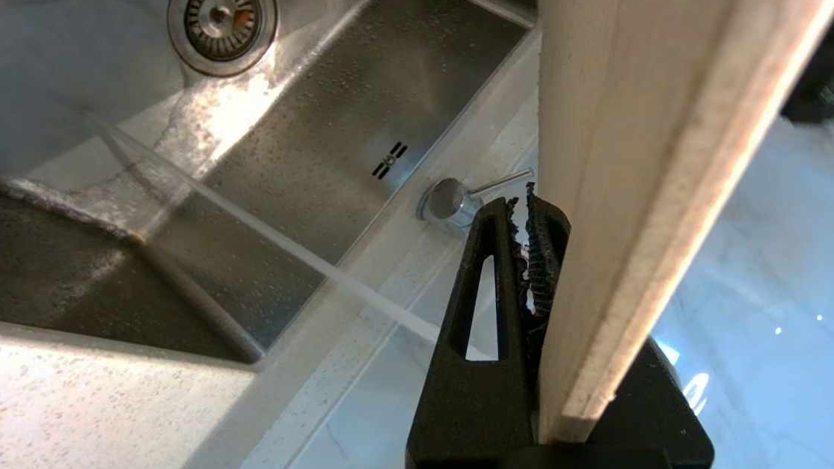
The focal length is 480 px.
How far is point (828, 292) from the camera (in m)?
0.54
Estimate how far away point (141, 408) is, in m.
0.35
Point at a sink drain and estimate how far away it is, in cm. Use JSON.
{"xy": [223, 12], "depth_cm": 44.5}
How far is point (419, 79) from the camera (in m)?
0.55
